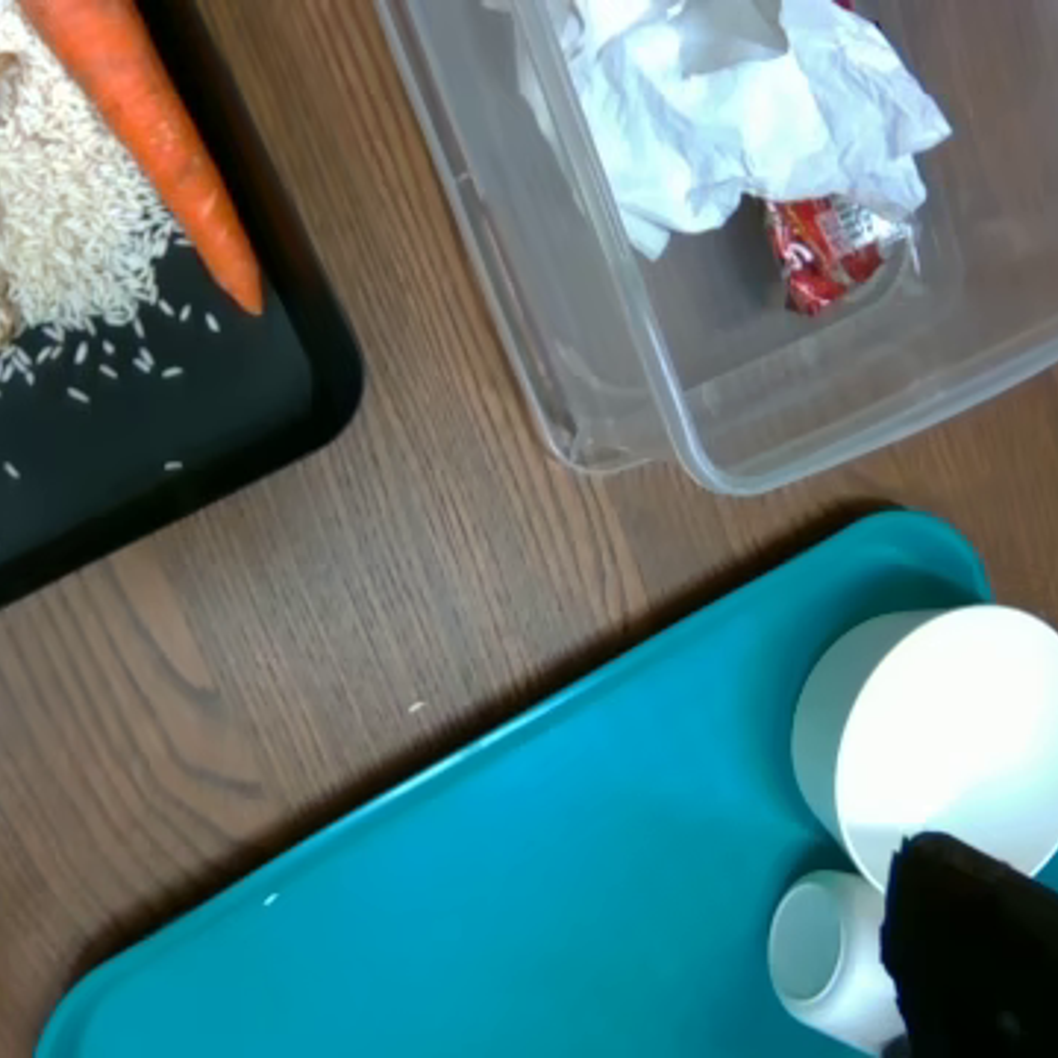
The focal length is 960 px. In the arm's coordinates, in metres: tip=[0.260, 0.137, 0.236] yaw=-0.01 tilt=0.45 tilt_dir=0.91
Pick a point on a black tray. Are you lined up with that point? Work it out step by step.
Black tray: pixel (133, 456)
Spot straight below the gripper: (232, 554)
Error right in the image ≈ -0.032 m
Error up in the image ≈ 0.034 m
Image right, in the arm's axes = (cos(yaw), sin(yaw)) = (cos(-0.01), sin(-0.01)) = (1.000, -0.010)
Image up, in the arm's axes = (-sin(yaw), cos(yaw)) = (0.010, 1.000)
Move = error right · image right + error up · image up = -0.032 · (1.000, -0.010) + 0.034 · (0.010, 1.000) = (-0.032, 0.034) m
Goal = tip + move = (0.260, 0.137) + (-0.032, 0.034) = (0.228, 0.171) m
Distance to move = √((-0.032)² + 0.034²) = 0.047 m
Lined up (within 0.02 m)? 0.047 ≥ 0.02, so no
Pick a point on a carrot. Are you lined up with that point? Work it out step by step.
Carrot: pixel (133, 77)
Spot straight below the gripper: (232, 554)
Error right in the image ≈ -0.029 m
Error up in the image ≈ 0.145 m
Image right, in the arm's axes = (cos(yaw), sin(yaw)) = (cos(-0.01), sin(-0.01)) = (1.000, -0.010)
Image up, in the arm's axes = (-sin(yaw), cos(yaw)) = (0.010, 1.000)
Move = error right · image right + error up · image up = -0.029 · (1.000, -0.010) + 0.145 · (0.010, 1.000) = (-0.028, 0.145) m
Goal = tip + move = (0.260, 0.137) + (-0.028, 0.145) = (0.232, 0.282) m
Distance to move = √((-0.028)² + 0.145²) = 0.148 m
Lined up (within 0.02 m)? 0.148 ≥ 0.02, so no
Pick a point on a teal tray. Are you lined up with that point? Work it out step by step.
Teal tray: pixel (521, 915)
Spot straight below the gripper: (232, 554)
Error right in the image ≈ 0.109 m
Error up in the image ≈ -0.145 m
Image right, in the arm's axes = (cos(yaw), sin(yaw)) = (cos(-0.01), sin(-0.01)) = (1.000, -0.010)
Image up, in the arm's axes = (-sin(yaw), cos(yaw)) = (0.010, 1.000)
Move = error right · image right + error up · image up = 0.109 · (1.000, -0.010) + (-0.145) · (0.010, 1.000) = (0.108, -0.146) m
Goal = tip + move = (0.260, 0.137) + (0.108, -0.146) = (0.368, -0.009) m
Distance to move = √(0.108² + (-0.146)²) = 0.182 m
Lined up (within 0.02 m)? 0.182 ≥ 0.02, so no
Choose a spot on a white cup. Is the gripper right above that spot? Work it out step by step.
White cup: pixel (944, 724)
Spot straight below the gripper: (232, 554)
Error right in the image ≈ 0.284 m
Error up in the image ≈ -0.073 m
Image right, in the arm's axes = (cos(yaw), sin(yaw)) = (cos(-0.01), sin(-0.01)) = (1.000, -0.010)
Image up, in the arm's axes = (-sin(yaw), cos(yaw)) = (0.010, 1.000)
Move = error right · image right + error up · image up = 0.284 · (1.000, -0.010) + (-0.073) · (0.010, 1.000) = (0.283, -0.076) m
Goal = tip + move = (0.260, 0.137) + (0.283, -0.076) = (0.543, 0.061) m
Distance to move = √(0.283² + (-0.076)²) = 0.293 m
Lined up (within 0.02 m)? 0.293 ≥ 0.02, so no
